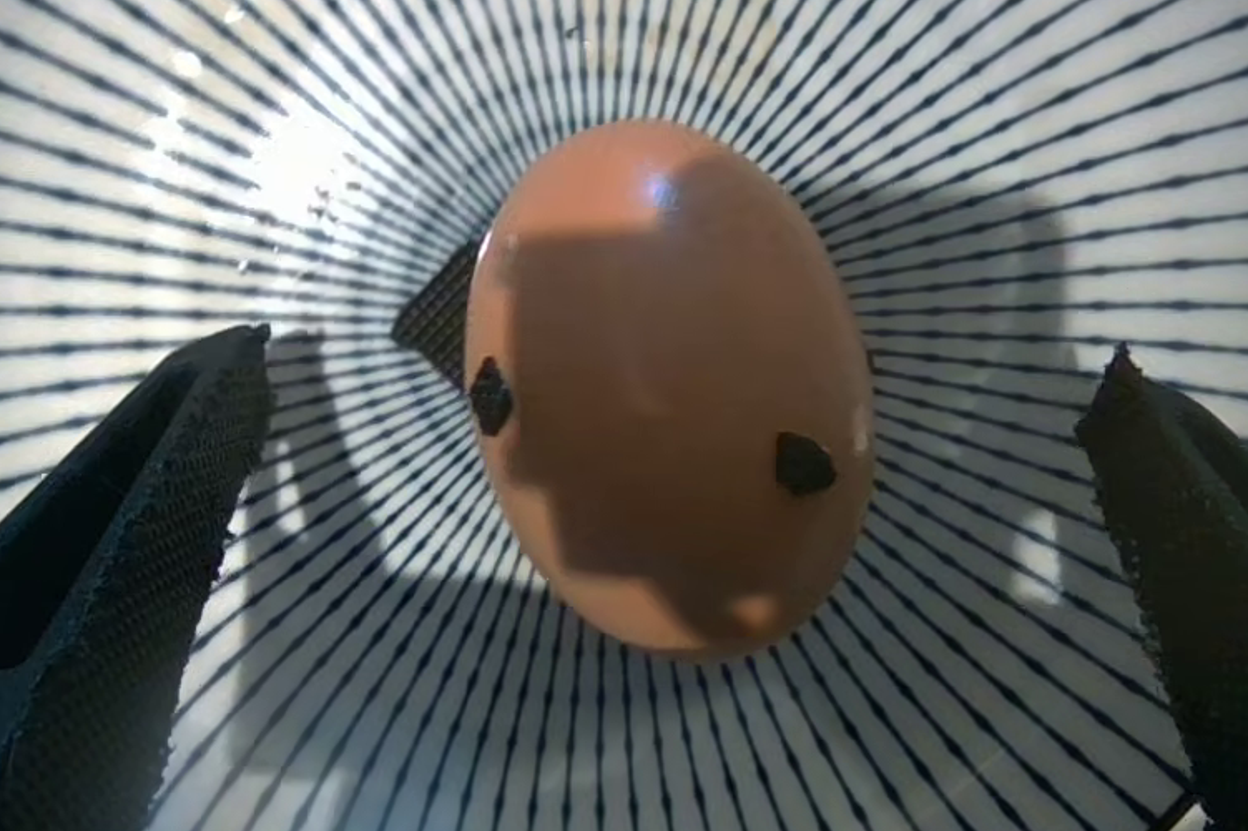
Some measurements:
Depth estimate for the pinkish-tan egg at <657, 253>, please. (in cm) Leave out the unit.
10.2

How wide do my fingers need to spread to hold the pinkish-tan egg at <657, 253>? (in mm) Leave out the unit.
40

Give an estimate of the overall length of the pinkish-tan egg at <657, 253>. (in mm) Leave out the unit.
57

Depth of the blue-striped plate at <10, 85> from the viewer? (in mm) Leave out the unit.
122

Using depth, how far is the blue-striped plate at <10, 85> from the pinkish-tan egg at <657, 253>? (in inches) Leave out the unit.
3.1

